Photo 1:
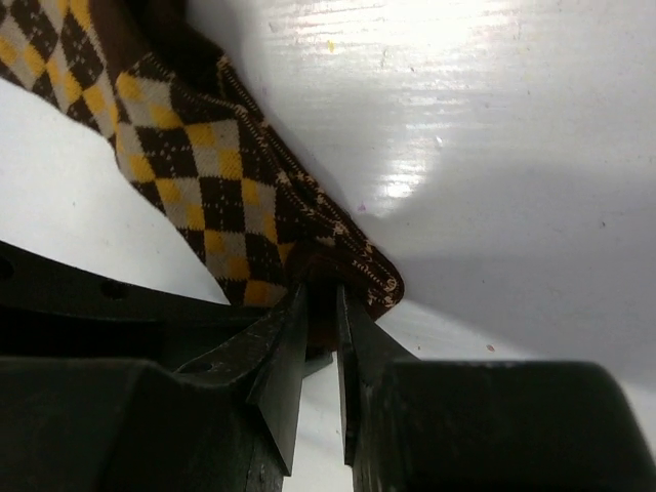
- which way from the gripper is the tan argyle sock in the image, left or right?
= left
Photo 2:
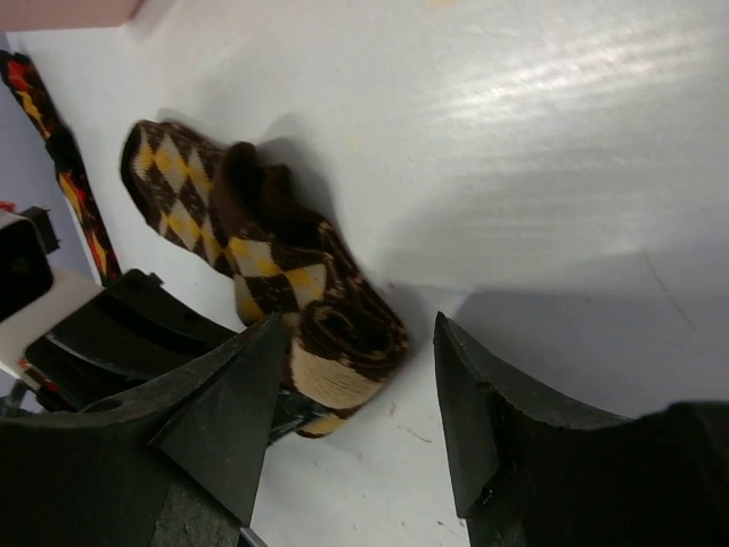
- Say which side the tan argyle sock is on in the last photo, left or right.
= left
